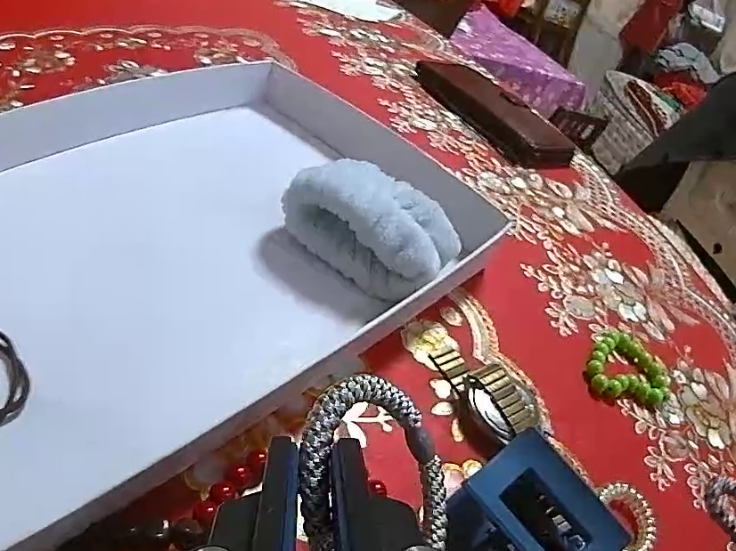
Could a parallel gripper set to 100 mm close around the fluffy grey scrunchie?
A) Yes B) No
A

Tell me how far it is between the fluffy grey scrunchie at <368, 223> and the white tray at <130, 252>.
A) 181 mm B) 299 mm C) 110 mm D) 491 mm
C

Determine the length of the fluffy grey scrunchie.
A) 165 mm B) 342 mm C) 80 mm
C

